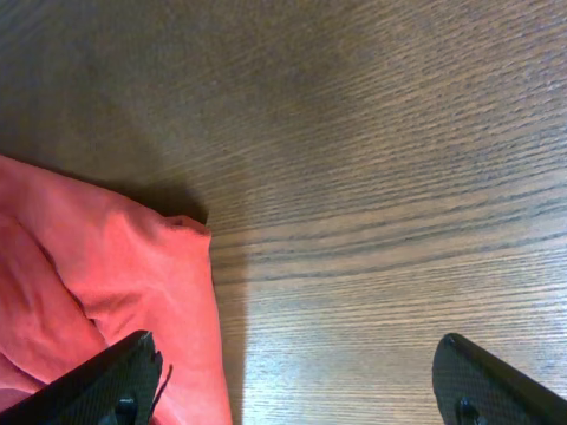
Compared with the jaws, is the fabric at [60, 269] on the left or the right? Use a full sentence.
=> The fabric at [60, 269] is positioned to the gripper's left.
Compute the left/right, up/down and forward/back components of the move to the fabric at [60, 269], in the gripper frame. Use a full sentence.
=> Measured from the fingertips in the tool frame, the fabric at [60, 269] lies 12.9 cm left, 4.4 cm down and 10.3 cm forward.
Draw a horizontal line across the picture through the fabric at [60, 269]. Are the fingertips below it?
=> Yes.
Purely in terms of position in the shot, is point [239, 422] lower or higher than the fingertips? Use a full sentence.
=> In the shot, point [239, 422] appears lower than the fingertips.
